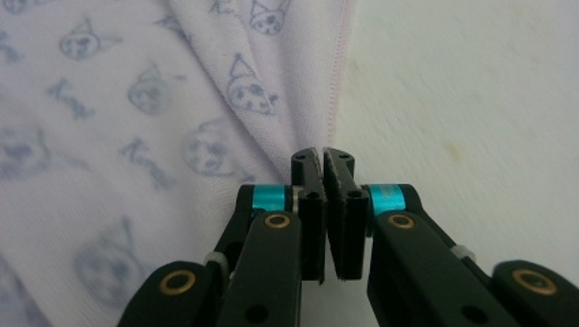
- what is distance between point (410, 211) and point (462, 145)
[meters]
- Around 0.068m
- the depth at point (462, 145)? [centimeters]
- Around 12.5cm
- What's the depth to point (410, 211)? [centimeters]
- Around 7.5cm
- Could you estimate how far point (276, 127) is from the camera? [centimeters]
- Around 10.6cm
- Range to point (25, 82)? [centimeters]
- Around 12.5cm
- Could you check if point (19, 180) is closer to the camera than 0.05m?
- No
